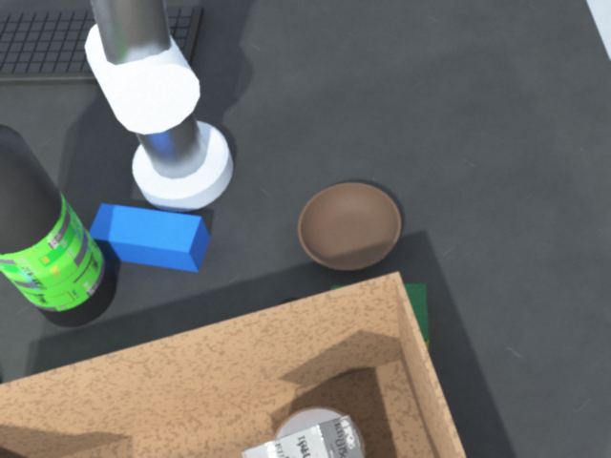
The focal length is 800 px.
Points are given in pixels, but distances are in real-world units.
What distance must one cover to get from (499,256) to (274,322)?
0.959ft

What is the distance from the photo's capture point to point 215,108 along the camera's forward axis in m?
0.989

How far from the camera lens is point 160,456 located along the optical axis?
759 mm

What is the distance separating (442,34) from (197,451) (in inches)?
23.17

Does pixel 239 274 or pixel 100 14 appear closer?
pixel 100 14

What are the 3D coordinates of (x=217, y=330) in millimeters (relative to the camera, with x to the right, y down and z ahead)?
(-71, 81, 638)

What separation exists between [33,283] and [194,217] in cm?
17.9

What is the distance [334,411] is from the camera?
72.4 cm

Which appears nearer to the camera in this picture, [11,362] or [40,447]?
[40,447]

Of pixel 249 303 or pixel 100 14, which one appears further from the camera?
pixel 249 303

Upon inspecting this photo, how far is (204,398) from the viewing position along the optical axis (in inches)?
29.13

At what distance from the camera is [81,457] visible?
768 millimetres

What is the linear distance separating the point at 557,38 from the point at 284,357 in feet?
1.796

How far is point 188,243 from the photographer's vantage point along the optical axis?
0.836m

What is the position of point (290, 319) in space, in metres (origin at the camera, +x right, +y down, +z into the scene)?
(-0.012, 0.074, 0.652)

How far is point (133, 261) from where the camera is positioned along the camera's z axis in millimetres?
883

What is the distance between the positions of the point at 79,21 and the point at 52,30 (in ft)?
0.128

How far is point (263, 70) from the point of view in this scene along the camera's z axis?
1.013m

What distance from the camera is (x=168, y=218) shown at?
2.809 feet

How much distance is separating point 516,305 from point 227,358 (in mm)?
302

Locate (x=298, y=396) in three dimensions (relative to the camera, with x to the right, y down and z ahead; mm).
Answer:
(-7, 162, 772)
